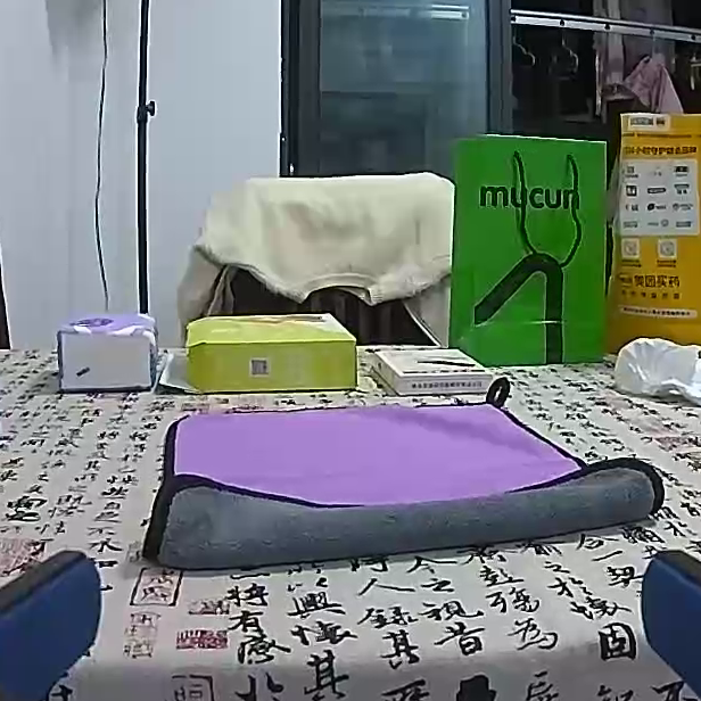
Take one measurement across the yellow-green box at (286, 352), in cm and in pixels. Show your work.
Actual span ≈ 16.6 cm
Edge pixels: (186, 354), (355, 351)
Span in the image = √((355 - 186)² + (354 - 351)²) = 169 px
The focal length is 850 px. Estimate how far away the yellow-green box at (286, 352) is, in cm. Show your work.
Distance from the camera = focal length × actual span / span in the image = 850 × 16.6 / 169 = 83.5 cm
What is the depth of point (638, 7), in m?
3.408
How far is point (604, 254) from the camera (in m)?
0.984
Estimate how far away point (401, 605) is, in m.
0.381
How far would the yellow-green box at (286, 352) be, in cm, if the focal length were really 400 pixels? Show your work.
Distance from the camera = focal length × actual span / span in the image = 400 × 16.6 / 169 = 39.3 cm
